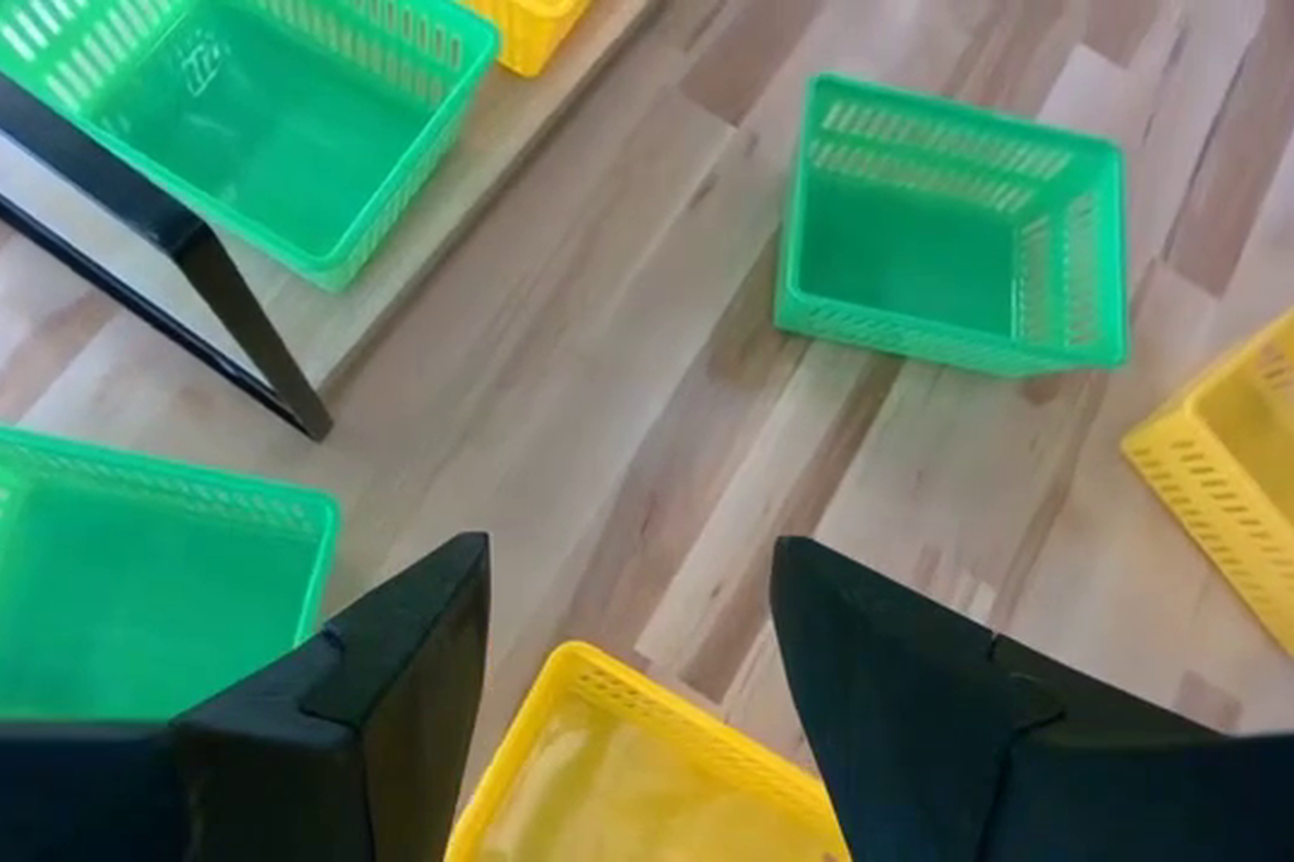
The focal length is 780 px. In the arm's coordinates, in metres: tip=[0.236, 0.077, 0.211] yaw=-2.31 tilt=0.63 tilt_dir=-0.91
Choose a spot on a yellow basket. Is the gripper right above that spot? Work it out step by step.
Yellow basket: at (1244, 429)
Spot straight below the gripper: (538, 624)
Error right in the image ≈ 0.356 m
Error up in the image ≈ 0.093 m
Image right, in the arm's axes = (cos(yaw), sin(yaw)) = (cos(-2.31), sin(-2.31)) = (-0.674, -0.739)
Image up, in the arm's axes = (-sin(yaw), cos(yaw)) = (0.739, -0.674)
Move = error right × image right + error up × image up = 0.356 × (-0.674, -0.739) + 0.093 × (0.739, -0.674) = (-0.171, -0.326) m
Goal = tip + move = (0.236, 0.077) + (-0.171, -0.326) = (0.065, -0.249) m
Length of the move = √((-0.171)² + (-0.326)²) = 0.368 m
Lined up (within 0.02 m)? 0.368 ≥ 0.02, so no
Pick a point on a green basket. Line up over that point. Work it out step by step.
Green basket: at (950, 266)
Spot straight below the gripper: (538, 624)
Error right in the image ≈ 0.206 m
Error up in the image ≈ 0.175 m
Image right, in the arm's axes = (cos(yaw), sin(yaw)) = (cos(-2.31), sin(-2.31)) = (-0.674, -0.739)
Image up, in the arm's axes = (-sin(yaw), cos(yaw)) = (0.739, -0.674)
Move = error right × image right + error up × image up = 0.206 × (-0.674, -0.739) + 0.175 × (0.739, -0.674) = (-0.010, -0.270) m
Goal = tip + move = (0.236, 0.077) + (-0.010, -0.270) = (0.226, -0.193) m
Length of the move = √((-0.010)² + (-0.270)²) = 0.270 m
Lined up already (within 0.02 m)? 0.270 ≥ 0.02, so no
